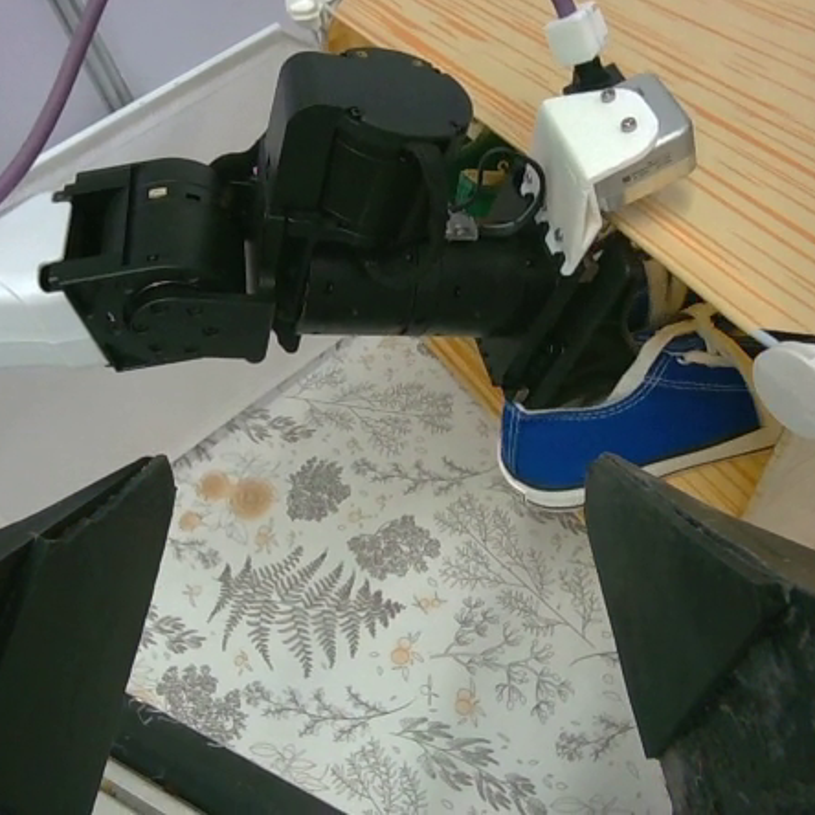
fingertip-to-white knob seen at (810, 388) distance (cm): 16.8
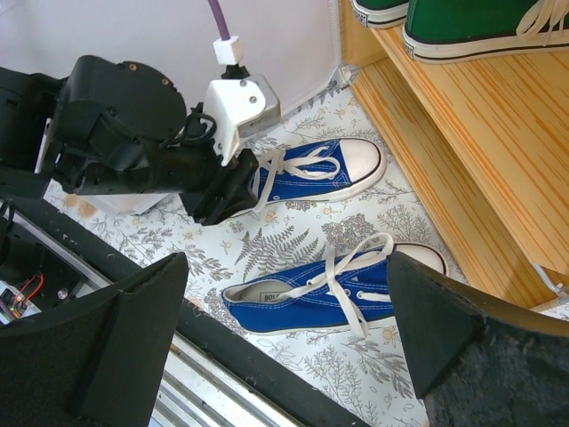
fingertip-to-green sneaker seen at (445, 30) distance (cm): 29.8
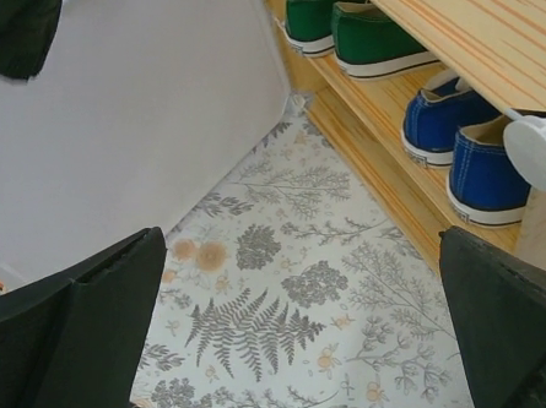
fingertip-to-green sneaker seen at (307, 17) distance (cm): 38.9
